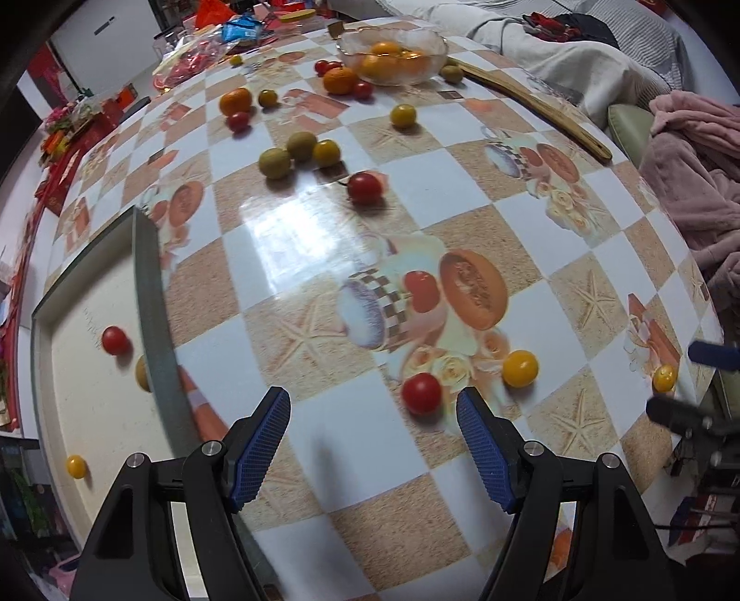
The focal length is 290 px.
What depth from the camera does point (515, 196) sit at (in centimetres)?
18.9

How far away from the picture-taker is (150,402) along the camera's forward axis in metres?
0.15

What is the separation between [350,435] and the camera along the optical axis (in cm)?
14.7

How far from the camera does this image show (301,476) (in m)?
0.14

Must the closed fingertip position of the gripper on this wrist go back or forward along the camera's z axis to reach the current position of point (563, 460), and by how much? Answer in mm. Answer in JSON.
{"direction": "back", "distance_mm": 63}

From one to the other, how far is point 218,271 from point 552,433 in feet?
0.81

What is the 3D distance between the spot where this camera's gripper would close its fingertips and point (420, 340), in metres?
0.04

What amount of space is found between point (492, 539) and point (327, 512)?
4.00 inches

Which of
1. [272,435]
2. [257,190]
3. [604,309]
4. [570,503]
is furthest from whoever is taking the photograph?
[257,190]

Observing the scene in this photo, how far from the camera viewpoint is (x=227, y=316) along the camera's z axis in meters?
0.17

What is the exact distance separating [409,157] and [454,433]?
0.20m

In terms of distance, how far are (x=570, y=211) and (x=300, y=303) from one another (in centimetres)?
22.3

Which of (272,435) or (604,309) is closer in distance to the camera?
(272,435)

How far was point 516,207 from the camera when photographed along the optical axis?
18.6 cm

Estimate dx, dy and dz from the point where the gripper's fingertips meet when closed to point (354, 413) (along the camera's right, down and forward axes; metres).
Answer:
(-0.010, 0.018, 0.020)

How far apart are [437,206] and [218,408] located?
0.647 ft

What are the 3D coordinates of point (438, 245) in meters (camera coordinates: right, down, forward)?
(0.042, -0.046, 0.177)

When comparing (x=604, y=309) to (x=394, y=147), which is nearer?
(x=604, y=309)

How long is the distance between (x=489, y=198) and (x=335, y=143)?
0.12 metres

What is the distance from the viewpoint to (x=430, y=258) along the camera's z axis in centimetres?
17.5

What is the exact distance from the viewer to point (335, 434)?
14.7 cm

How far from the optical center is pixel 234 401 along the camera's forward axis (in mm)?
153

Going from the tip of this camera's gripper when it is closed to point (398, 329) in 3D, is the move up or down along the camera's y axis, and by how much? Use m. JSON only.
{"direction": "up", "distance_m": 0.027}

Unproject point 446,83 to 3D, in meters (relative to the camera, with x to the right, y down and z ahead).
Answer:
(0.085, -0.271, 0.242)

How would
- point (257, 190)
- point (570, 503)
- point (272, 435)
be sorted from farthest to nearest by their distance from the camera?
point (257, 190), point (570, 503), point (272, 435)

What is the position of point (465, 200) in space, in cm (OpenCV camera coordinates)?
(6.7, -8.3, 18.7)

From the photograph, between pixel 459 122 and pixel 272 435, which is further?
pixel 459 122
